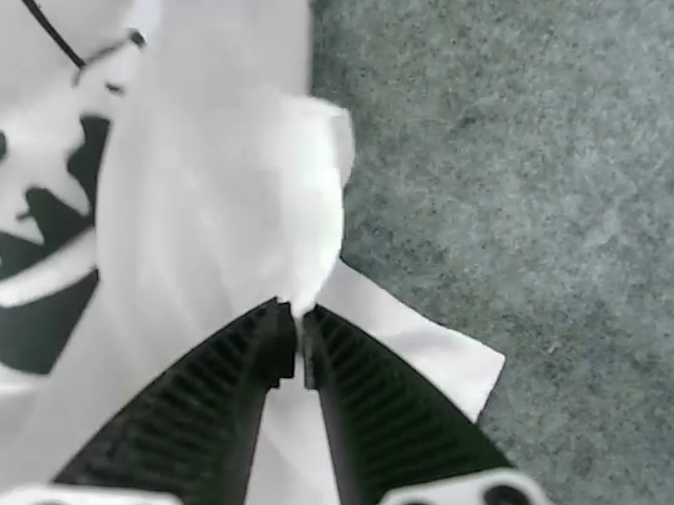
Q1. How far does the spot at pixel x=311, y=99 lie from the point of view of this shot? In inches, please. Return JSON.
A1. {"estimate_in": 5.7}

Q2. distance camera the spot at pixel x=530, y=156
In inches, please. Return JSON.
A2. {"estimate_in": 5.9}

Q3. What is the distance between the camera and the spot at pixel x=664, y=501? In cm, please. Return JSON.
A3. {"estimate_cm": 15.2}

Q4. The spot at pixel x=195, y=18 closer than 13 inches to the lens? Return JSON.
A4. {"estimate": true}

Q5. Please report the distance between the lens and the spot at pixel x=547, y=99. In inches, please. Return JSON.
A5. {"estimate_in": 5.9}

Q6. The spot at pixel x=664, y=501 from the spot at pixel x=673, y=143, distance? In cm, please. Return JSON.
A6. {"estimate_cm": 9.4}

